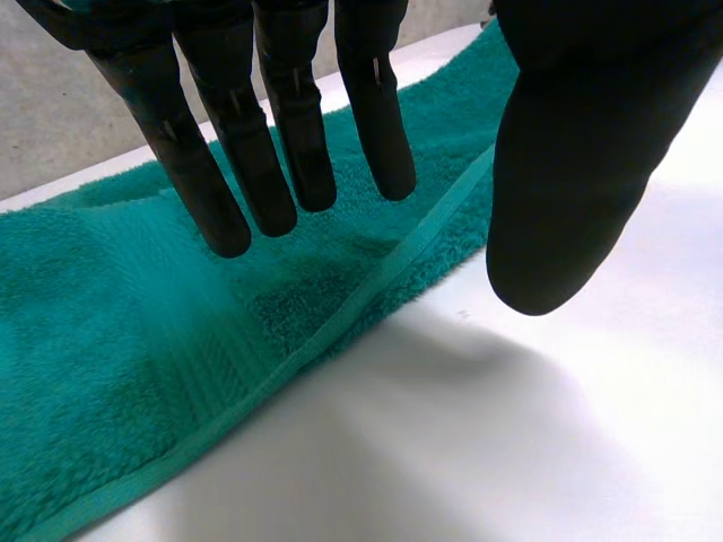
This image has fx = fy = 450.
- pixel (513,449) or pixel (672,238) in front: Pixel (513,449)
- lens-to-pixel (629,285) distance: 24.2 cm
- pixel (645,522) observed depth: 16.0 cm
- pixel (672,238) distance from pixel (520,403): 15.1 cm
